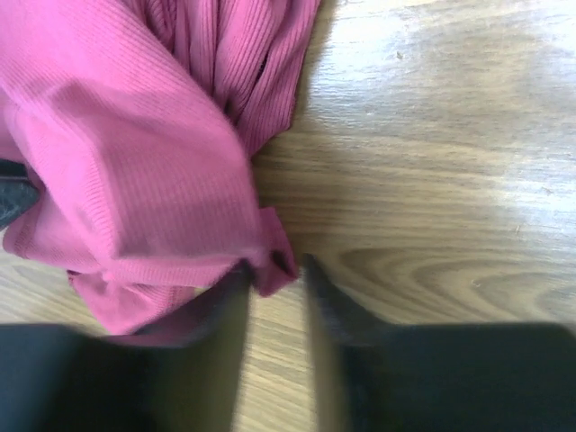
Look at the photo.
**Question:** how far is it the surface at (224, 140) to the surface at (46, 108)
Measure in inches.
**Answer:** The Euclidean distance from the surface at (224, 140) to the surface at (46, 108) measures 2.9 in.

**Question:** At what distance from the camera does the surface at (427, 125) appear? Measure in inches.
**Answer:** From the viewpoint of this photo, the surface at (427, 125) is 4.7 in away.

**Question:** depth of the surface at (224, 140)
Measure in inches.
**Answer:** The surface at (224, 140) has a depth from the camera of 4.9 in.

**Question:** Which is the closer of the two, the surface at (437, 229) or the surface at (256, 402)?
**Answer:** Between the surface at (437, 229) and the surface at (256, 402), the one that comes first in depth is the surface at (437, 229).

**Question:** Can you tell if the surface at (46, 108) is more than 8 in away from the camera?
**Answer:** no

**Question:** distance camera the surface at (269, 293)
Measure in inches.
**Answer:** The z-distance from the camera to the surface at (269, 293) is 6.0 in.

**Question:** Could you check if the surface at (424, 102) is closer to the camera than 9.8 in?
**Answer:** yes

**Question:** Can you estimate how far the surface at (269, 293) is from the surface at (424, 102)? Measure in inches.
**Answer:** A string stretched from the surface at (424, 102) to the surface at (269, 293) would measure 3.7 in.

